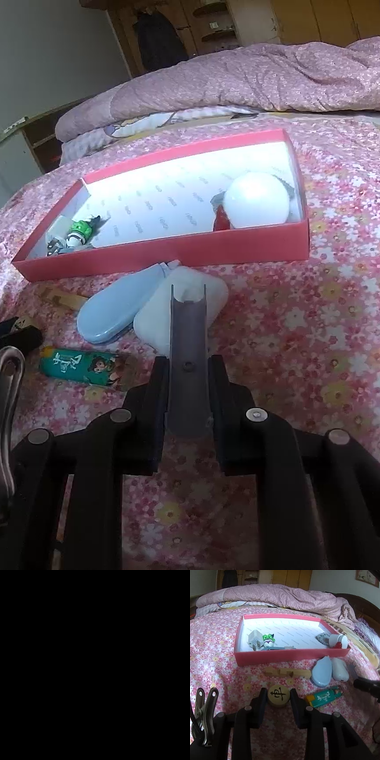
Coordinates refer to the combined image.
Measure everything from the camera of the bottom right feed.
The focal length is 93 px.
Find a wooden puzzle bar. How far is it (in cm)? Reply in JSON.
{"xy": [289, 672], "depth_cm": 16.0}
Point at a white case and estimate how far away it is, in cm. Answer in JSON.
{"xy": [340, 671], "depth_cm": 16.4}
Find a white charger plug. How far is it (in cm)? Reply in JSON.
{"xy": [255, 638], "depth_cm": 17.0}
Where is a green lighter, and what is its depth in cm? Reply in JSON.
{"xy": [324, 698], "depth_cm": 12.9}
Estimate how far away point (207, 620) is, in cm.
27.2
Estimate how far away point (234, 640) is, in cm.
20.2
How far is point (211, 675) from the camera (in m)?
0.138
